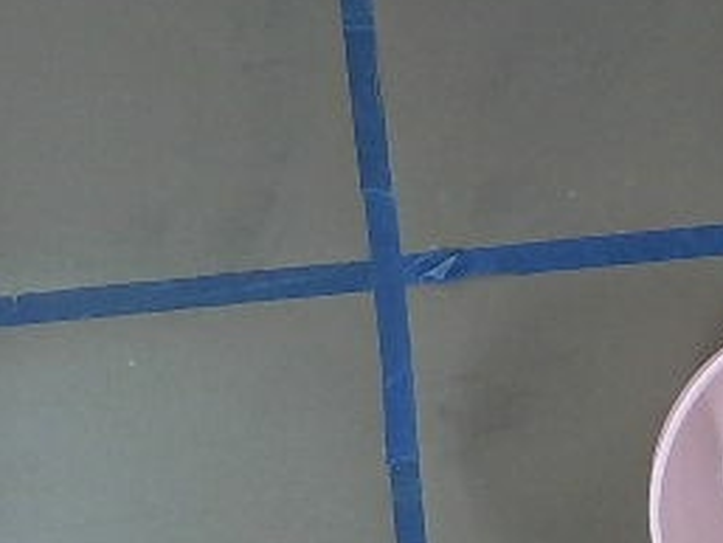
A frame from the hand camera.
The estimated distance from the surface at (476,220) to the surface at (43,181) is 135 millimeters.
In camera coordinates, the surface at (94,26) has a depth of 414 millimeters.
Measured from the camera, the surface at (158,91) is 415 millimeters away.
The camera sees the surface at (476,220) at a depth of 414 millimeters.
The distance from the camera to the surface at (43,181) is 417 millimeters.
